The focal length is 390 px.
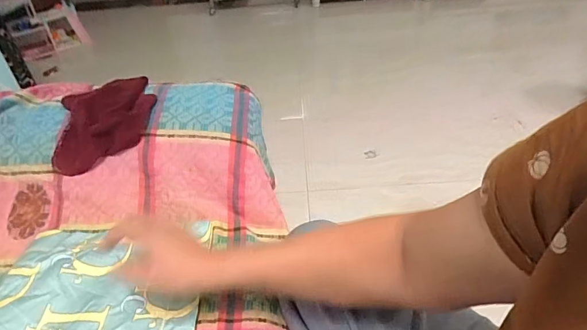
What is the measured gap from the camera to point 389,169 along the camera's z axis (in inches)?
53.89

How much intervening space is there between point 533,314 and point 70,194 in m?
0.664

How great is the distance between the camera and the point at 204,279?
43.6 centimetres

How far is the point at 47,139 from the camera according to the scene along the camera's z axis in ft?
2.228

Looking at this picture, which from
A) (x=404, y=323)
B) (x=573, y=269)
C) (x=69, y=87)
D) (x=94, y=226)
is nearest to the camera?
(x=573, y=269)

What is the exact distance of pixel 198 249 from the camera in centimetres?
46.2

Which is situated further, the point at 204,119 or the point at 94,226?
the point at 204,119

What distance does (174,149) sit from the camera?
0.670m

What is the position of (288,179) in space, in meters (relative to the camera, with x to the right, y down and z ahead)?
(-0.017, 0.052, 1.409)

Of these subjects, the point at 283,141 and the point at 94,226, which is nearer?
the point at 94,226

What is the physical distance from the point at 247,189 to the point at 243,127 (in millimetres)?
120

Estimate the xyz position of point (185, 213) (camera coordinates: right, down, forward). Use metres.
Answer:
(-0.181, 0.081, 0.658)

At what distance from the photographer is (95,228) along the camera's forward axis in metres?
0.638

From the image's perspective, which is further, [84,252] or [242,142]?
[242,142]

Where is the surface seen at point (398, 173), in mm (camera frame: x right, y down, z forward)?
(368, 29, 1375)

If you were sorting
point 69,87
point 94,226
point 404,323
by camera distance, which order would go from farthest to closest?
1. point 69,87
2. point 94,226
3. point 404,323

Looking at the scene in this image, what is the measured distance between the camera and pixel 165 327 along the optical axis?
0.487 m

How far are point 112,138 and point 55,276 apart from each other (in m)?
0.231

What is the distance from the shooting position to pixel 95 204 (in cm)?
65.2

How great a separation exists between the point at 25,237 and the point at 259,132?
16.89 inches

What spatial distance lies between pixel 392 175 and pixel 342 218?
23.2cm

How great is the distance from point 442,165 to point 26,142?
1.207 m

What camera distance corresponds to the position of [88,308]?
0.518 metres
